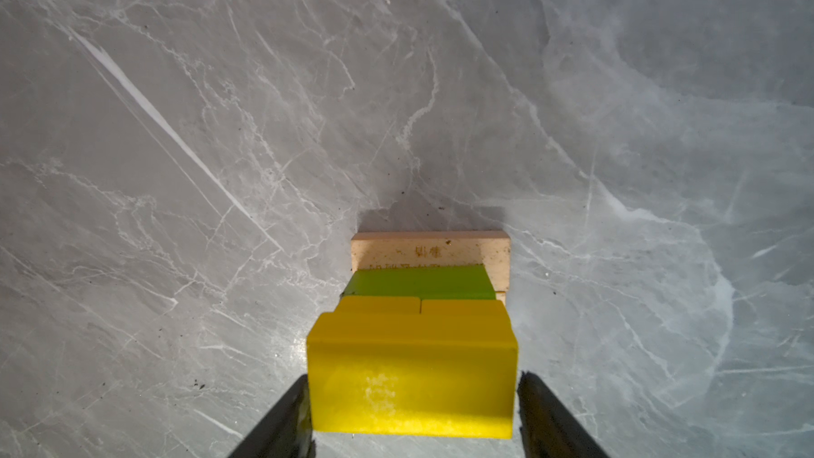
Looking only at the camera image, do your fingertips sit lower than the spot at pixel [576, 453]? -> No.
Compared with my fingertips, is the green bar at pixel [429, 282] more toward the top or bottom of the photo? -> The green bar at pixel [429, 282] is closer to the top edge than the fingertips.
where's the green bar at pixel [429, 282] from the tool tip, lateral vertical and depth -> Move the gripper 0.6cm to the right, 0.8cm up and 4.0cm forward.
